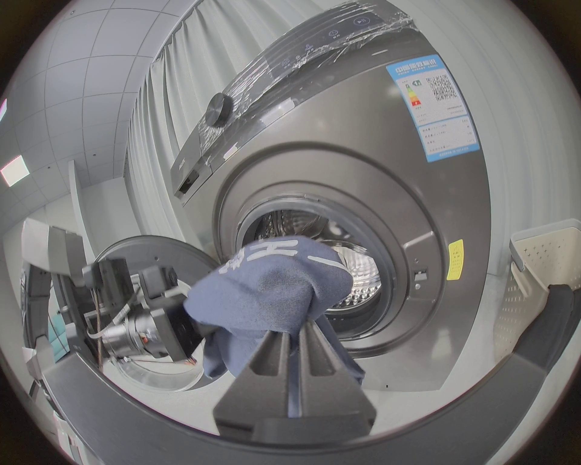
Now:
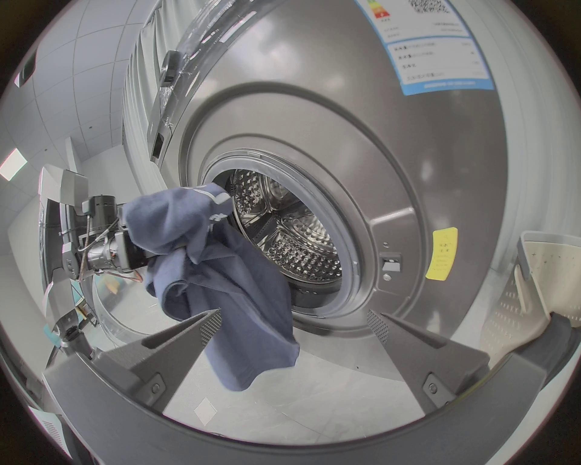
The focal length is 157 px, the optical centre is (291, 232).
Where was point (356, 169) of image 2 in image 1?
[394, 209]
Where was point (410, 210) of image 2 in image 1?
[431, 233]
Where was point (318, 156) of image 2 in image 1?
[366, 200]
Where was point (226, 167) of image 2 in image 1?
[277, 207]
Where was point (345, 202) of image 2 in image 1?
[385, 233]
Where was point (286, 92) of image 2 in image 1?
[344, 153]
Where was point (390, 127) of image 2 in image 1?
[417, 181]
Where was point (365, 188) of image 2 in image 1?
[400, 221]
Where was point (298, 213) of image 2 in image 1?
hidden
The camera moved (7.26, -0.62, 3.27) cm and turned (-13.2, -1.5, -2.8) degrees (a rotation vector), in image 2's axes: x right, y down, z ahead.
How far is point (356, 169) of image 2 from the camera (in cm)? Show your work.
Match in image 1: (394, 209)
Lens distortion: too large to triangulate
Estimated depth ≈ 11.3 cm
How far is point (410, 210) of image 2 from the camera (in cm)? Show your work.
Match in image 1: (431, 233)
Lens distortion: too large to triangulate
Estimated depth ≈ 10.2 cm
